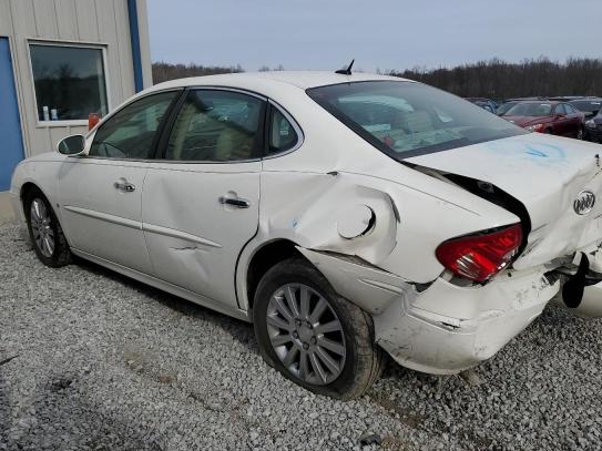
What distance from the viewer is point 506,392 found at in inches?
110

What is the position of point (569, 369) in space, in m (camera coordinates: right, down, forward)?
(1.48, 0.80, 2.99)

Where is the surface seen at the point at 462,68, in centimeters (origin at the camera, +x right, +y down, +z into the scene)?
(1989, -1934, 6691)

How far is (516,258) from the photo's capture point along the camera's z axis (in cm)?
228

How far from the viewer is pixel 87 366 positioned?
3.23m

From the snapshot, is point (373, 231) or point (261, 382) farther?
point (261, 382)

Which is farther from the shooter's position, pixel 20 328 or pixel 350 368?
pixel 20 328

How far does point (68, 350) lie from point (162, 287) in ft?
2.25

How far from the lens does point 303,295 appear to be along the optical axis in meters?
2.76

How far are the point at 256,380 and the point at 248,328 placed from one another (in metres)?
0.68

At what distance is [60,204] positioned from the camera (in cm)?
453

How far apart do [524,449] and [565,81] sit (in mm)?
67369

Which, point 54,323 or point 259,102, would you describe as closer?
point 259,102

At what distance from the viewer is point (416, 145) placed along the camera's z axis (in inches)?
106

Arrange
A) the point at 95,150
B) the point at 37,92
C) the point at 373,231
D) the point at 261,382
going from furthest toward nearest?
the point at 37,92 → the point at 95,150 → the point at 261,382 → the point at 373,231

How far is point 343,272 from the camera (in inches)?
97.3

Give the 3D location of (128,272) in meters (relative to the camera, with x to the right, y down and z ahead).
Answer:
(-1.26, 0.34, 4.06)

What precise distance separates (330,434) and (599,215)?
171cm

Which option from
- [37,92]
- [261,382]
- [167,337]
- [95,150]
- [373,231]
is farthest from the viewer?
[37,92]

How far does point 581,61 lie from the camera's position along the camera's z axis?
215ft

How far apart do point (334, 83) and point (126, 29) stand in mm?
8096

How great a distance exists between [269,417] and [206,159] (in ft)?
4.94

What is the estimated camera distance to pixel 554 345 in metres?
3.24
